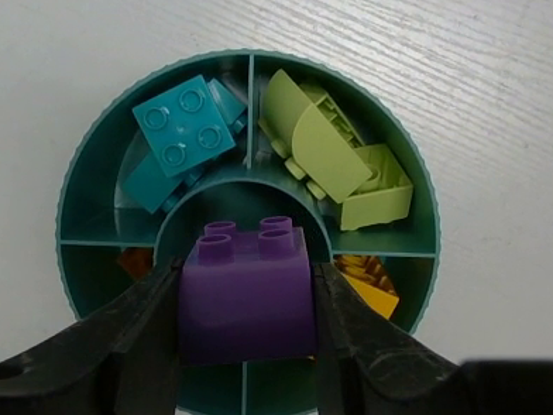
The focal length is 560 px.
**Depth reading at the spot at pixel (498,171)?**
about 302 mm

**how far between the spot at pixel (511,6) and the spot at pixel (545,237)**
about 126 mm

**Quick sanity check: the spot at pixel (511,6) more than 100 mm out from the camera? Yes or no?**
yes

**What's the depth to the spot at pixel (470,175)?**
about 303 mm

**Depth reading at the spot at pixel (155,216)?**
about 248 mm

